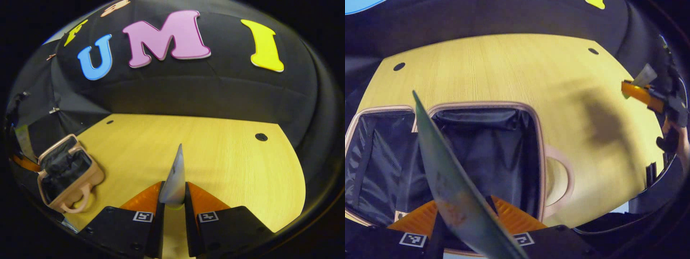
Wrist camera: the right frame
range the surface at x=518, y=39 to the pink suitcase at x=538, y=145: 53.0 cm.
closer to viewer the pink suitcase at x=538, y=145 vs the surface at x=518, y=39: The pink suitcase at x=538, y=145.
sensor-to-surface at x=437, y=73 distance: 40.2 cm.
